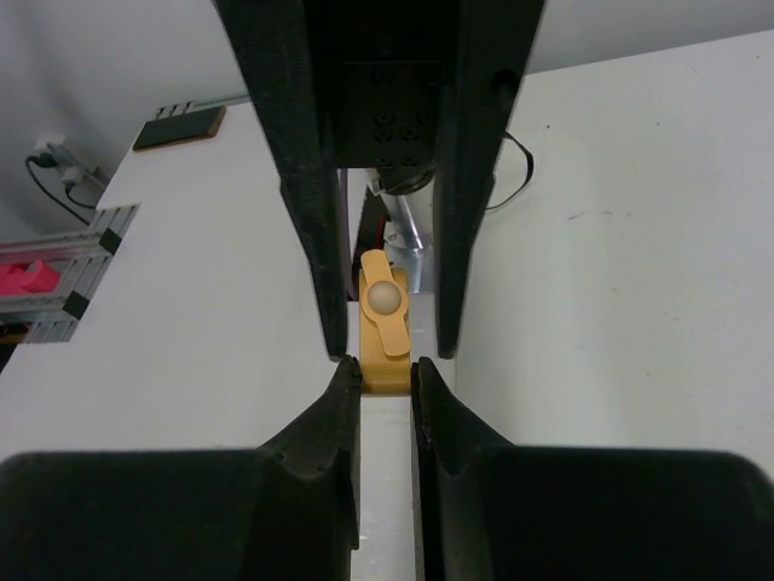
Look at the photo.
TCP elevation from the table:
0.27 m.
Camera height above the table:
0.40 m.
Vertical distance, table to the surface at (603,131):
0.00 m.
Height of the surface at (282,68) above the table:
0.35 m.
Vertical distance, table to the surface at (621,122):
0.00 m.
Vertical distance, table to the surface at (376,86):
0.32 m.
